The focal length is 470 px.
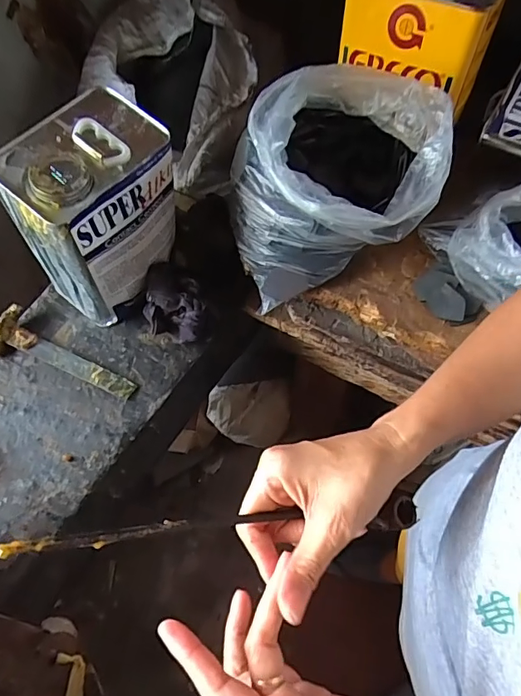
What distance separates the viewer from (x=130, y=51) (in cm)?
85.3

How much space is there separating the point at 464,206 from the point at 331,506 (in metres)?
0.468

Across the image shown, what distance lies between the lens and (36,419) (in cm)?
57.6

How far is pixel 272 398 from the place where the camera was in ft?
3.319

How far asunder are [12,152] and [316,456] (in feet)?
1.355

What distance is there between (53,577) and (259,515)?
0.358 metres

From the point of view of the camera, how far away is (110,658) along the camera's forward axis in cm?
111.6

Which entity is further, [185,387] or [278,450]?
[185,387]

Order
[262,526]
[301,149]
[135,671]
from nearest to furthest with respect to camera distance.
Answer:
[262,526] → [301,149] → [135,671]

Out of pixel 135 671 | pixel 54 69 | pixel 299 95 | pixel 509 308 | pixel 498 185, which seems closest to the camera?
pixel 509 308

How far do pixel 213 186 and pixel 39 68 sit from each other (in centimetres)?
41.0

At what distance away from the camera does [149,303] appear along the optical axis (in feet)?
1.936

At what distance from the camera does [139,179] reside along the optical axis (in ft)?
1.513

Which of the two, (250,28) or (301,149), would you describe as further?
(250,28)

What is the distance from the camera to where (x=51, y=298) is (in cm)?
64.7

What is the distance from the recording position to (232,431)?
102.8cm

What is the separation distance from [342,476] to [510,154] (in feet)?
1.687

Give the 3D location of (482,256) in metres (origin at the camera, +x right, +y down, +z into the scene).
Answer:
(0.249, -0.103, 0.523)

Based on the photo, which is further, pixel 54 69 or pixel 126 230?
pixel 54 69

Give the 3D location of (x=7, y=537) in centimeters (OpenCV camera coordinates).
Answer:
(-27.8, 20.8, 51.2)

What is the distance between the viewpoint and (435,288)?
21.77 inches

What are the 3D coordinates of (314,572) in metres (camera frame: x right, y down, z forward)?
(0.029, 0.122, 0.253)

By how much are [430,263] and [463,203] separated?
88 millimetres
